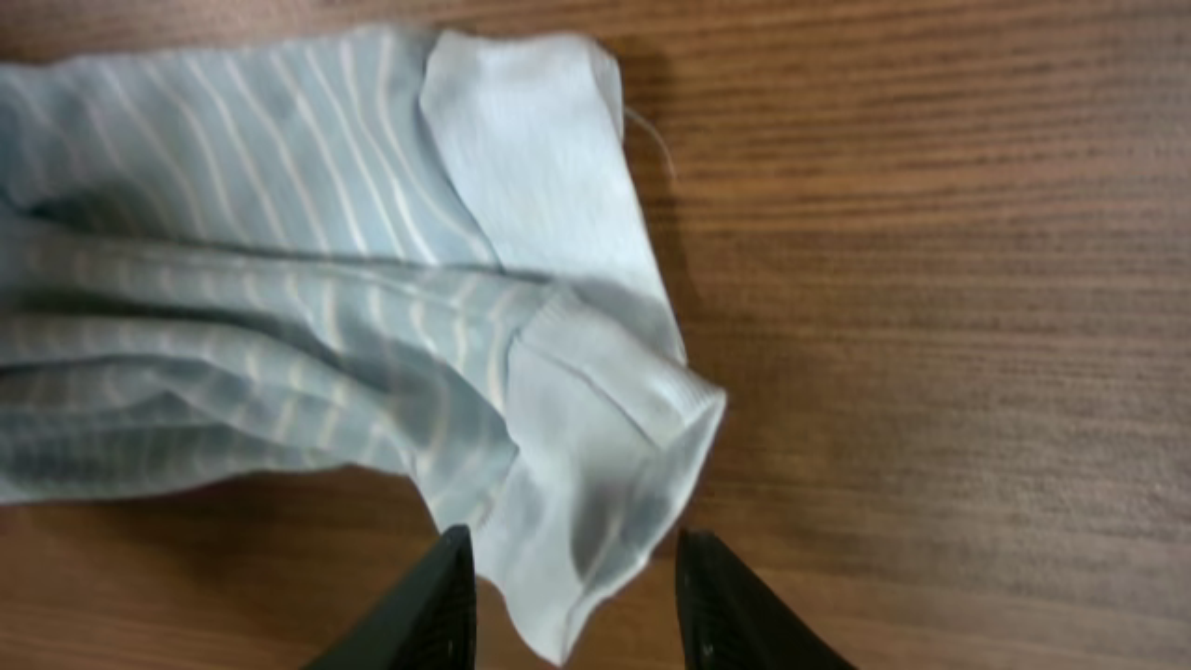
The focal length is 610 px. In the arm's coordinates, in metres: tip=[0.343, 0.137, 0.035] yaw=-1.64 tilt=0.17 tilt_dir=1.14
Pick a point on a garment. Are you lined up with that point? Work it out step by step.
Garment: at (328, 270)
Spot straight below the gripper: (605, 485)
Gap right in the image ≈ -0.062 m
Gap up in the image ≈ 0.033 m
Image right, in the arm's axes = (cos(yaw), sin(yaw)) = (cos(-1.64), sin(-1.64)) = (-0.069, -0.998)
Image up, in the arm's axes = (-sin(yaw), cos(yaw)) = (0.998, -0.069)
Move = gap right * image right + gap up * image up = -0.062 * (-0.069, -0.998) + 0.033 * (0.998, -0.069) = (0.037, 0.060) m
New position = tip + move = (0.343, 0.137) + (0.037, 0.060) = (0.380, 0.197) m
Distance to move = sqrt(0.037^2 + 0.060^2) = 0.070 m
Lined up (within 0.02 m)? 0.070 >= 0.02, so no
